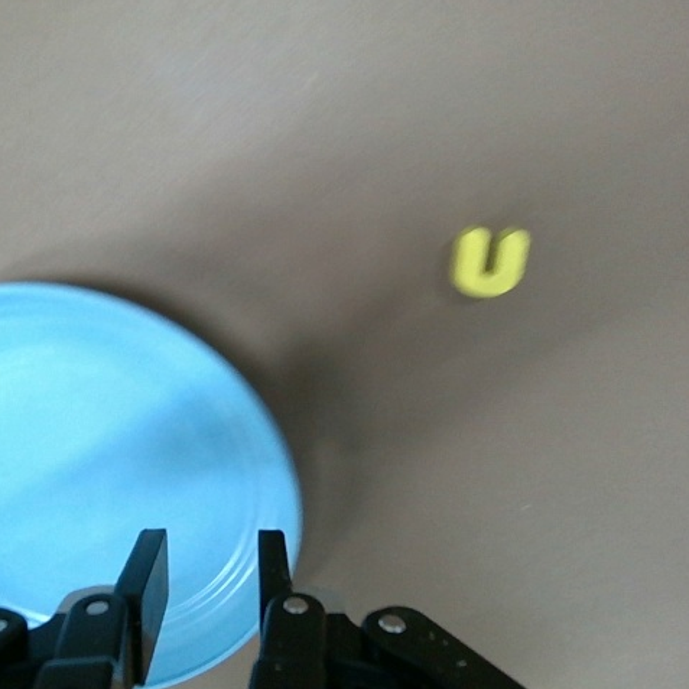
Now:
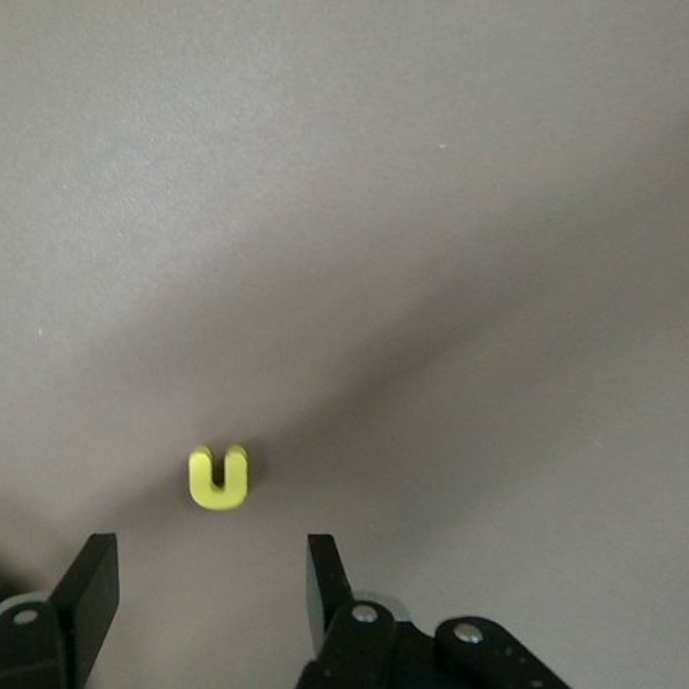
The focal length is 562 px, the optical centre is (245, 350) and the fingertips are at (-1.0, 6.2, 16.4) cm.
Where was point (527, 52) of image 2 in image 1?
out of view
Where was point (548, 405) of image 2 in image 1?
out of view
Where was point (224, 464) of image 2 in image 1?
[496, 246]
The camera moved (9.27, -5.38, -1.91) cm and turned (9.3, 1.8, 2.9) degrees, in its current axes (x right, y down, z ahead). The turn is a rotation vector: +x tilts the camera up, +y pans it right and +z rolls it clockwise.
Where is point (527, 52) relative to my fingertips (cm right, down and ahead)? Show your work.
In image 1: out of view, so can't triangulate
Estimated depth ≈ 20.4 cm
Right of the camera ≈ 10.4 cm
Down from the camera ≈ -10.9 cm
From the fingertips = (right, down, depth) - fingertips = (10.4, -10.9, 20.4) - (-1.0, 6.2, 16.4) = (11.4, -17.1, 4.0) cm
Between the fingers? no
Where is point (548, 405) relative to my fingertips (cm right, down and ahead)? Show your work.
In image 1: out of view, so can't triangulate
Estimated depth ≈ 22.8 cm
Right of the camera = (x - centre x) * depth / focal length = (548 - 245) * 22.8 / 562 = 12.3 cm
Down from the camera = (y - centre y) * depth / focal length = (405 - 350) * 22.8 / 562 = 2.2 cm
From the fingertips = (right, down, depth) - fingertips = (12.3, 2.2, 22.8) - (-1.0, 6.2, 16.4) = (13.3, -4.0, 6.4) cm
Between the fingers? no
